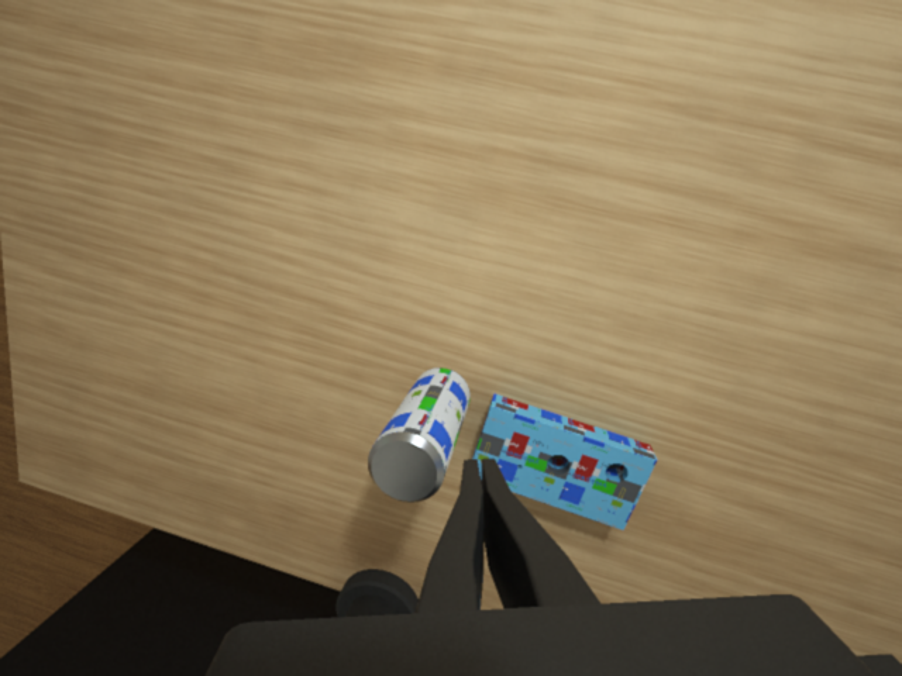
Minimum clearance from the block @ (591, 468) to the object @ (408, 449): 1.9 centimeters
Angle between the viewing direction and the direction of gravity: 19°
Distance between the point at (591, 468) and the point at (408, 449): 18.1 centimeters
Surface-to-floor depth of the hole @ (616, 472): 2.2 centimeters
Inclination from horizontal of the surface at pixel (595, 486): 0°
